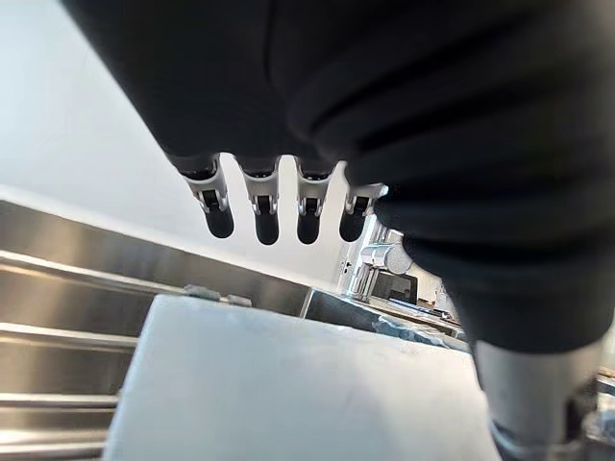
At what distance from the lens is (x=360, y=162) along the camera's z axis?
0.06 m

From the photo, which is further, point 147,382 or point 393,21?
point 147,382

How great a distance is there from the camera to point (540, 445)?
0.07 metres

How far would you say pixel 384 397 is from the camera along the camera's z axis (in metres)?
0.08

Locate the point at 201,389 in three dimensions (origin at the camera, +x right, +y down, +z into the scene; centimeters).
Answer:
(-2.6, 3.5, 6.6)

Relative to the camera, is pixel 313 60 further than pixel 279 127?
No

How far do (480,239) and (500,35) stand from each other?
3.3 centimetres

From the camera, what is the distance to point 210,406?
0.06m

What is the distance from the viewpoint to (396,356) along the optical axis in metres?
0.09

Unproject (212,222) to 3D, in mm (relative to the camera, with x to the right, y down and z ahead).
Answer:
(-61, -9, 170)

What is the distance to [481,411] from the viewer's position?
0.09 metres

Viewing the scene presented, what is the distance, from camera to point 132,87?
0.209ft

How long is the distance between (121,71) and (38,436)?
306 mm

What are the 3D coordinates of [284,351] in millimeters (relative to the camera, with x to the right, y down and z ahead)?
(-9, 31, 79)

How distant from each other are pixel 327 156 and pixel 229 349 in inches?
2.17

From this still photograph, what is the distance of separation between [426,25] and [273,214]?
16.5 centimetres

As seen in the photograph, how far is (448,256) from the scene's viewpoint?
0.06m

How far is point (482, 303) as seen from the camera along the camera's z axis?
0.200 ft

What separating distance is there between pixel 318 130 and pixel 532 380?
0.235 ft

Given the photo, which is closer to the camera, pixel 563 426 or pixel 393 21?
pixel 393 21

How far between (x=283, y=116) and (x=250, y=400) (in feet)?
0.22
